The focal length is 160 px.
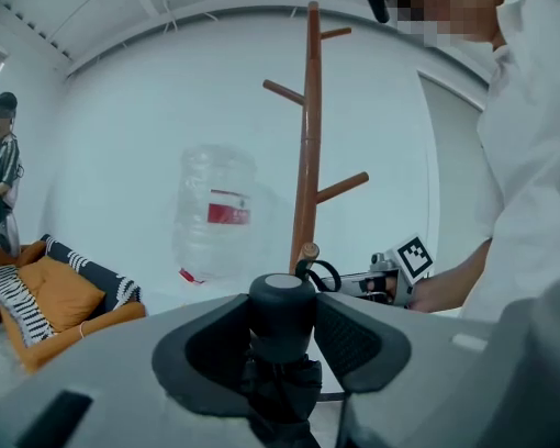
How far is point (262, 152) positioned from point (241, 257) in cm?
50.6

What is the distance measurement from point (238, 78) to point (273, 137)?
0.50m

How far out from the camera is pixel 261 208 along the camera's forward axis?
2.478 feet

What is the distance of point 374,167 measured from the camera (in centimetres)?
74.6

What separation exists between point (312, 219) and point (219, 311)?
0.620 ft

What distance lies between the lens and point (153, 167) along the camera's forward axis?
793mm

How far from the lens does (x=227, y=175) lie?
0.50 m

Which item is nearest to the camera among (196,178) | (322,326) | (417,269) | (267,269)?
(322,326)

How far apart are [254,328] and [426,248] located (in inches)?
11.36

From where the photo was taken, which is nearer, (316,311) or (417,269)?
(316,311)

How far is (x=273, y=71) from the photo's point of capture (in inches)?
30.47

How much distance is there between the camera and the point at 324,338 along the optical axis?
0.302 ft

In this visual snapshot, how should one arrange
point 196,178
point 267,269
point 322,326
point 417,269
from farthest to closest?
point 267,269 → point 196,178 → point 417,269 → point 322,326

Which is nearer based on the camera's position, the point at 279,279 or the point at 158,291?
the point at 279,279

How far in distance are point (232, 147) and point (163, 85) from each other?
3.446 feet

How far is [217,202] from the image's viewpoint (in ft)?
1.58

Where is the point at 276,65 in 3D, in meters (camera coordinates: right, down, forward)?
(-0.027, -0.981, 0.775)

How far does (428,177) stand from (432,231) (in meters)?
0.31

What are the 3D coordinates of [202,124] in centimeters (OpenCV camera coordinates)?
(-43.3, -54.9, 78.4)

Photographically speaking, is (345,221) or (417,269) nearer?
(417,269)

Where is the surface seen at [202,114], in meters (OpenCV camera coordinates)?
(-0.445, -0.620, 0.786)

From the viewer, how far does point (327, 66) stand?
0.76 metres

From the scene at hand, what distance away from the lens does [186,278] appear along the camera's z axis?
49.9 centimetres
